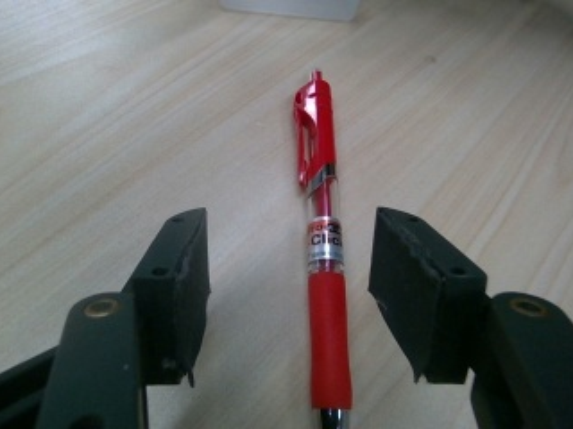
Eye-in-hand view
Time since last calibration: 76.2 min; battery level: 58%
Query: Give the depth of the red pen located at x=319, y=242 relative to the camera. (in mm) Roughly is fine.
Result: 133
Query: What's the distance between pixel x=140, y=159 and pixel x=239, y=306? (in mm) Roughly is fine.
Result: 69
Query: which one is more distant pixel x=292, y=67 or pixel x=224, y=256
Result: pixel x=292, y=67
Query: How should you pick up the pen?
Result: Gently, by the middle of its barrel
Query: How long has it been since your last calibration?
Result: It has been 76.2 minutes since my last calibration.
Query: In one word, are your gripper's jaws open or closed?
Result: Open
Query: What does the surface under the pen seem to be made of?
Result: Light wood or wood-effect laminate
